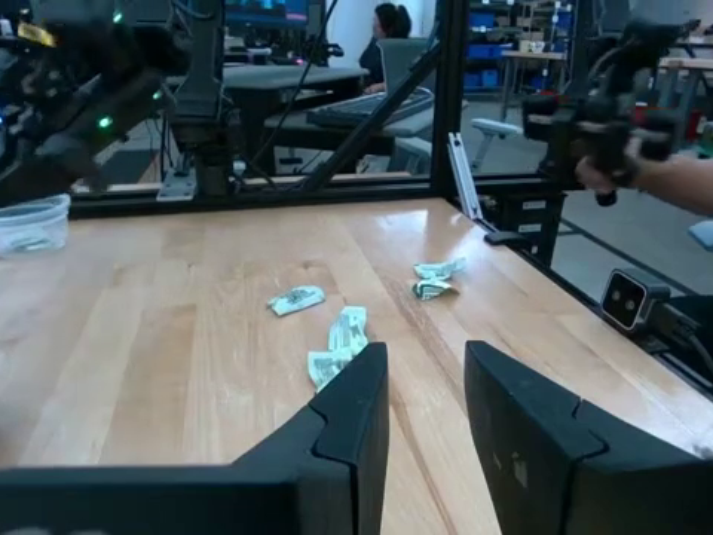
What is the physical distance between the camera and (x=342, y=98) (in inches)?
53.56

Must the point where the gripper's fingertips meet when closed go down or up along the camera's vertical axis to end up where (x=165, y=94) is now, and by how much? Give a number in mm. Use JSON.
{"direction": "up", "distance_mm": 204}

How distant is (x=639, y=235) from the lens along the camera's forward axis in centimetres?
276.5

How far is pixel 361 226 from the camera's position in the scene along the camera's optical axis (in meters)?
0.669

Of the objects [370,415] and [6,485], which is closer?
[6,485]

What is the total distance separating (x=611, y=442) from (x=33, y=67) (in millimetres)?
518

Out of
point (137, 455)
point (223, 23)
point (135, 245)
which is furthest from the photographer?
point (223, 23)

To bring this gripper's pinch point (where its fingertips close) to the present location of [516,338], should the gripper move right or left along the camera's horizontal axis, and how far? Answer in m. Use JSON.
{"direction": "right", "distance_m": 0.126}

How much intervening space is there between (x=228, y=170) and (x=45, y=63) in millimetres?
310

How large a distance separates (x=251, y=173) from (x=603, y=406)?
0.660 meters

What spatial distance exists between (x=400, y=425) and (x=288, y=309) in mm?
177

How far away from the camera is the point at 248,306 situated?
46.9 centimetres

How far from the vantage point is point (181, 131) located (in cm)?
68.0

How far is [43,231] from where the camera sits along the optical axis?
0.577 metres

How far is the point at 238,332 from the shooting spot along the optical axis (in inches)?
16.84

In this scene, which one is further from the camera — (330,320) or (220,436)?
(330,320)

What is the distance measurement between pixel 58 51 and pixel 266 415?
0.367 m

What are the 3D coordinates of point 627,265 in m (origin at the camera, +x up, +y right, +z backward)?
(0.012, 1.402, -2.414)

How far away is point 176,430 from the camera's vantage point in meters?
0.321

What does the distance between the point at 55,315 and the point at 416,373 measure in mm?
337

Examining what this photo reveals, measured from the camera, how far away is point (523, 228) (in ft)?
2.767

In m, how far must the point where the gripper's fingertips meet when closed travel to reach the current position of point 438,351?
0.301

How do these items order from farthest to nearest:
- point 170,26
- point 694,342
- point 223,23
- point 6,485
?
point 223,23 → point 170,26 → point 694,342 → point 6,485

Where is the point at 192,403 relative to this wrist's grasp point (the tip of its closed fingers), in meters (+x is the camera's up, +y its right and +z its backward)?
(-0.076, -0.131, -0.236)

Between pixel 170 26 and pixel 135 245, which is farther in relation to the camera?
pixel 135 245

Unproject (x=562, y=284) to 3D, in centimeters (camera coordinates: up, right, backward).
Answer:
(-1.9, 22.5, -51.4)

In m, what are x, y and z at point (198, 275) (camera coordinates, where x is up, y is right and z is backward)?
(-0.009, -0.171, -0.530)
